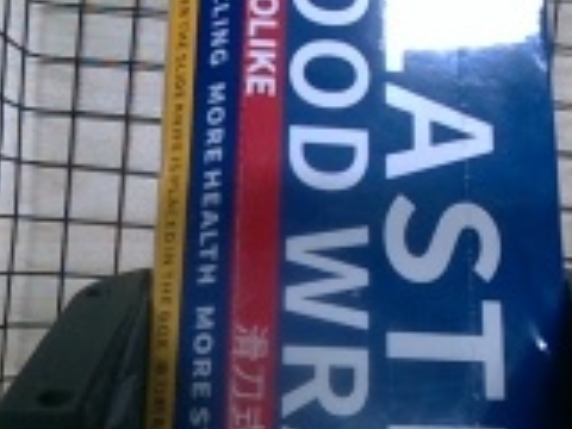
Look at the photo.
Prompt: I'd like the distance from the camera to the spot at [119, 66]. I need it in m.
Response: roughly 0.192 m

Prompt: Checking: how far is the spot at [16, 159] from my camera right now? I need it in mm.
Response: roughly 185 mm

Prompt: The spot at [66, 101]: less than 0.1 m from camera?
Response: no

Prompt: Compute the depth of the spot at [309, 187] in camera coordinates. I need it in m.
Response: roughly 0.087 m

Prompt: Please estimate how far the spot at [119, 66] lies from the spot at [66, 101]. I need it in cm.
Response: roughly 1.6 cm

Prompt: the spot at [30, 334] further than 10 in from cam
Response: no

